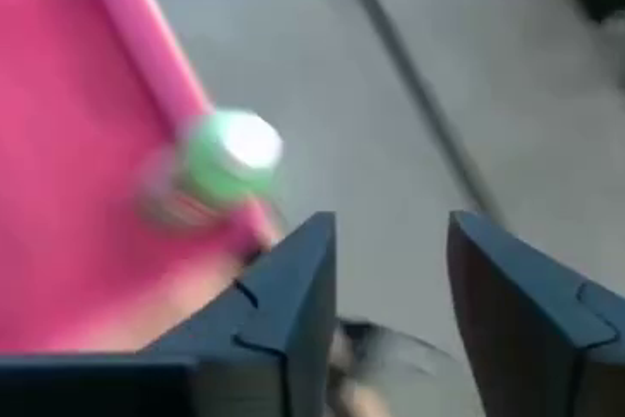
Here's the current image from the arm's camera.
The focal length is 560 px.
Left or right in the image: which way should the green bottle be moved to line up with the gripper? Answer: right
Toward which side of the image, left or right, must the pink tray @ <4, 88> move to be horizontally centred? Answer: right
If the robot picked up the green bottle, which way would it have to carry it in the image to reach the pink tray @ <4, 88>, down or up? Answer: up
